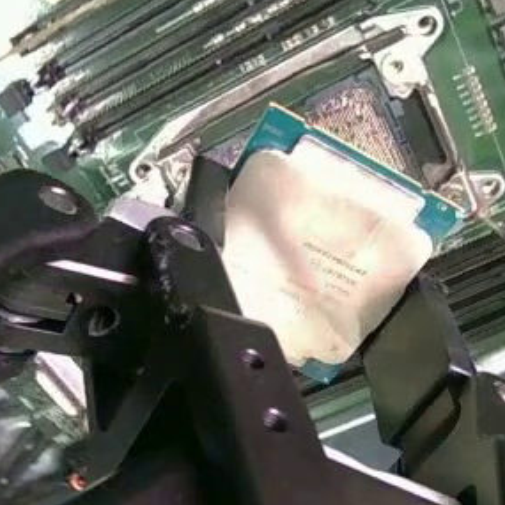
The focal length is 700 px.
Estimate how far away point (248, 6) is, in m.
0.195
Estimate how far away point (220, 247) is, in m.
0.121
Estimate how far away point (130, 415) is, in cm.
9.9
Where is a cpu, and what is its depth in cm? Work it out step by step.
Position in the image: (326, 263)
Opposite edges: (227, 200), (398, 298)
Apparent size = √((398 − 227)² + (298 − 200)²) = 197 px
Actual size ≈ 4.2 cm
Distance = focal length × actual size ÷ apparent size = 700 × 4.2 ÷ 197 = 14.9 cm
